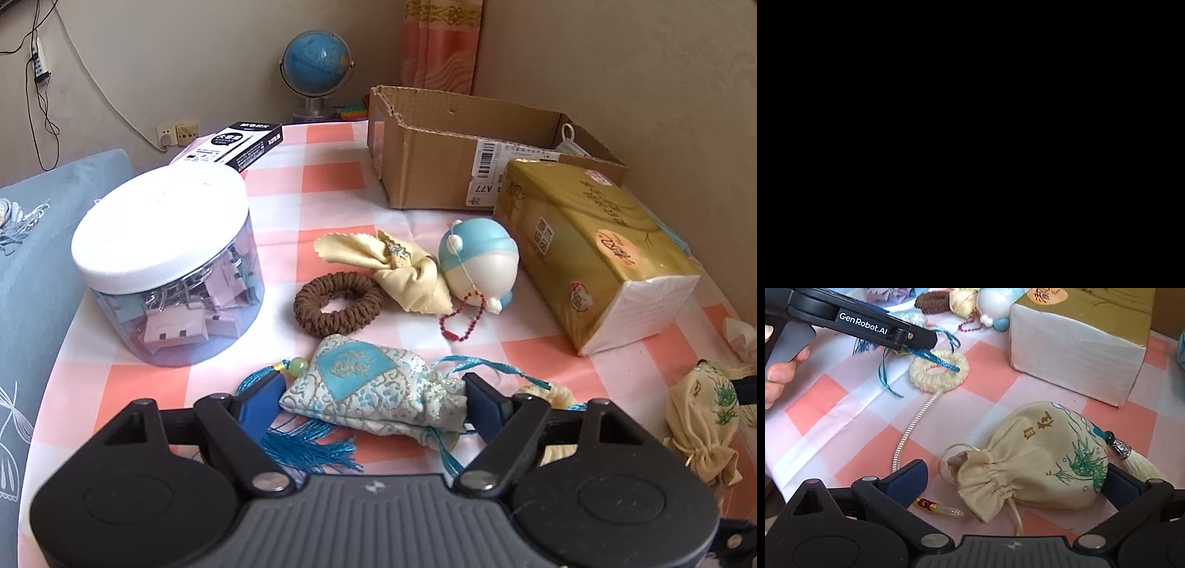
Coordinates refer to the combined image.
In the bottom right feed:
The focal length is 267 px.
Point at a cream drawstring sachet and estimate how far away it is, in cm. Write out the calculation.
Position in the image: (1041, 461)
Edge pixels: (949, 471), (1108, 448)
Size in the image = sqrt((1108 - 949)^2 + (471 - 448)^2) = 161 px
Actual size: about 7.5 cm
Distance from the camera = focal length * actual size / size in the image = 267 * 7.5 / 161 = 12.4 cm
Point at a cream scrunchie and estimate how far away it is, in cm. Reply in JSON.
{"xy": [939, 371], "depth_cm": 19.6}
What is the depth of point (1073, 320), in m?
0.16
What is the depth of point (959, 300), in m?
0.26
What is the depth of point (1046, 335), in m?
0.18
